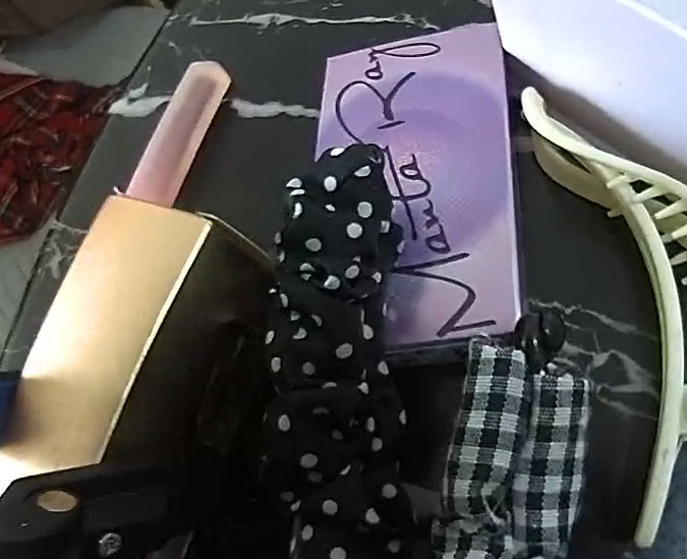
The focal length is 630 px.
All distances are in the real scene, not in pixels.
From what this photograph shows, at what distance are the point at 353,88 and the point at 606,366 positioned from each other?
0.322 feet

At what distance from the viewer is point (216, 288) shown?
12.5 centimetres

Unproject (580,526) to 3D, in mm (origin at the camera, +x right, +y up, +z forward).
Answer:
(49, -52, 118)

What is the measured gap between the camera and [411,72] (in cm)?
16.0

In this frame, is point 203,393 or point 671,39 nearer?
point 671,39

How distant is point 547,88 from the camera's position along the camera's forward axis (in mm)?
149

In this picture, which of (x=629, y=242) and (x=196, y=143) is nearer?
(x=629, y=242)

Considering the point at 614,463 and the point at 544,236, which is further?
the point at 544,236

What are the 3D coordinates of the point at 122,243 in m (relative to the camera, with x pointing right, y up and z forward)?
(-0.049, 0.009, 0.134)

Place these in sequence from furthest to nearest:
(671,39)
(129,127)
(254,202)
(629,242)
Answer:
(129,127) → (254,202) → (629,242) → (671,39)

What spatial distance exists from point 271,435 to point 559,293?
2.86 inches

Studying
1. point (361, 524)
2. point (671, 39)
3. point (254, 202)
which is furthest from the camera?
point (254, 202)

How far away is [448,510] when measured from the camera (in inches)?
4.11

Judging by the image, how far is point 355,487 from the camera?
0.12 metres

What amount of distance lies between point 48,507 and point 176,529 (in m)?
0.03

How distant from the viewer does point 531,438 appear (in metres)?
0.10

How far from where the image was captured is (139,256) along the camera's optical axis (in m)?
0.13

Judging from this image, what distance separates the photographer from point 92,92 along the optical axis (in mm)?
715

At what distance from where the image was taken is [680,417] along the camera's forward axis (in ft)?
0.34

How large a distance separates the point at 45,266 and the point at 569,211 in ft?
0.60

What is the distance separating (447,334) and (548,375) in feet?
0.09

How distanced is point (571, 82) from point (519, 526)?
0.10 meters

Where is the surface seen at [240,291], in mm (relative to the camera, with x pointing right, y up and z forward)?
(-21, -2, 130)
